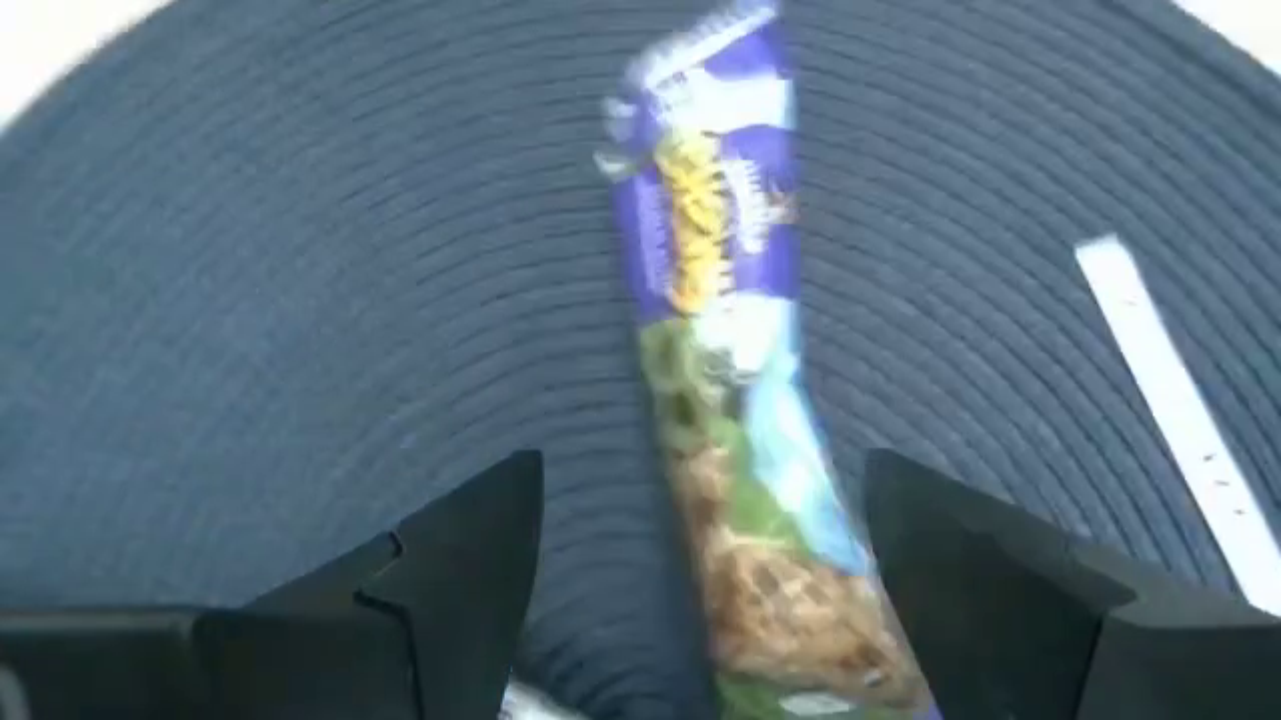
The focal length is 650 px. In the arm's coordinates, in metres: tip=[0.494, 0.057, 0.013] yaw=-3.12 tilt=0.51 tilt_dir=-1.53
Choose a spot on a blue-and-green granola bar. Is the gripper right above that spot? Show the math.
Blue-and-green granola bar: at (699, 221)
Where the gripper would land: (702, 474)
Error right in the picture ~ 0.000 m
Error up in the picture ~ 0.045 m
Picture right, in the arm's axes = (cos(yaw), sin(yaw)) = (cos(-3.12), sin(-3.12)) = (-1.000, -0.022)
Picture up, in the arm's axes = (-sin(yaw), cos(yaw)) = (0.022, -1.000)
Move = error right * picture right + error up * picture up = 0.000 * (-1.000, -0.022) + 0.045 * (0.022, -1.000) = (0.001, -0.045) m
New position = tip + move = (0.494, 0.057) + (0.001, -0.045) = (0.495, 0.012) m
Distance to move = sqrt(0.001**2 + (-0.045)**2) = 0.045 m
Lined up (within 0.02 m)? 0.045 >= 0.02, so no
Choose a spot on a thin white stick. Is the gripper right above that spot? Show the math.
Thin white stick: at (1181, 417)
Where the gripper would land: (702, 474)
Error right in the picture ~ 0.097 m
Error up in the picture ~ 0.011 m
Picture right, in the arm's axes = (cos(yaw), sin(yaw)) = (cos(-3.12), sin(-3.12)) = (-1.000, -0.022)
Picture up, in the arm's axes = (-sin(yaw), cos(yaw)) = (0.022, -1.000)
Move = error right * picture right + error up * picture up = 0.097 * (-1.000, -0.022) + 0.011 * (0.022, -1.000) = (-0.097, -0.013) m
New position = tip + move = (0.494, 0.057) + (-0.097, -0.013) = (0.397, 0.044) m
Distance to move = sqrt((-0.097)**2 + (-0.013)**2) = 0.098 m
Lined up (within 0.02 m)? 0.098 >= 0.02, so no
